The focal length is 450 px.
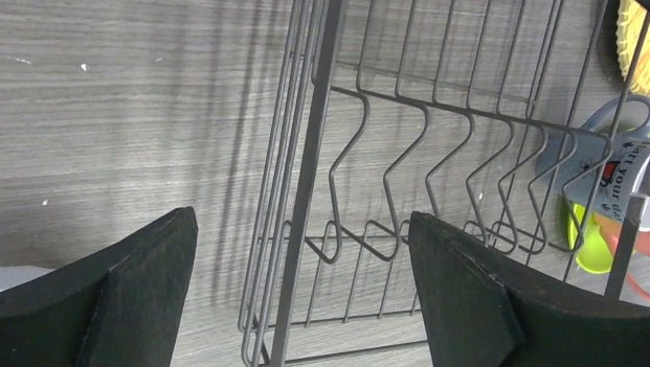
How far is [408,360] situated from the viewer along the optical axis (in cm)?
39.9

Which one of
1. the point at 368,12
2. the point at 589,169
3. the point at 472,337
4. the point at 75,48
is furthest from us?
the point at 589,169

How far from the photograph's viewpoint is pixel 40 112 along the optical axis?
21.5cm

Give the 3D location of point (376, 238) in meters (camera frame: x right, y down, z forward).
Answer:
(0.038, 0.041, 0.341)

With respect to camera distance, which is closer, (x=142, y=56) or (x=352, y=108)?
(x=142, y=56)

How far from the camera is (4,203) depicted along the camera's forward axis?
220mm

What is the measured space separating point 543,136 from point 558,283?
1.010ft

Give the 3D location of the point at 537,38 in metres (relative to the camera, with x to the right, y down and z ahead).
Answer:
(0.169, -0.116, 0.359)

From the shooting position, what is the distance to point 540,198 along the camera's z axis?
0.420m

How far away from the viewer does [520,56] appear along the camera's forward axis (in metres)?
0.357

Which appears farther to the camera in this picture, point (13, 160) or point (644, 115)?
point (644, 115)

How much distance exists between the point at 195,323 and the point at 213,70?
0.525 ft

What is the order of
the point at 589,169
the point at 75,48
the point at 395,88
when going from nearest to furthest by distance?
the point at 75,48, the point at 395,88, the point at 589,169

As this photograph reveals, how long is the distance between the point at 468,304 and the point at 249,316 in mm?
230

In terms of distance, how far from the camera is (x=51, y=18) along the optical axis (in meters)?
0.205

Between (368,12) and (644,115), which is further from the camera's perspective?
(644,115)

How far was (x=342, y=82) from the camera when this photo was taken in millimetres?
289

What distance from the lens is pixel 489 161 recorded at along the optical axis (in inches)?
14.71

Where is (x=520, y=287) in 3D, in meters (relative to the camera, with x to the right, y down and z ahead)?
(0.036, 0.019, 0.085)

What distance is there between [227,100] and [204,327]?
0.148 m

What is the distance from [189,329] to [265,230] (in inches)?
3.13

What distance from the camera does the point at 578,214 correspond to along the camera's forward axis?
42.7 cm

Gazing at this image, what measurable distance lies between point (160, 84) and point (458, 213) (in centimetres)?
25.3
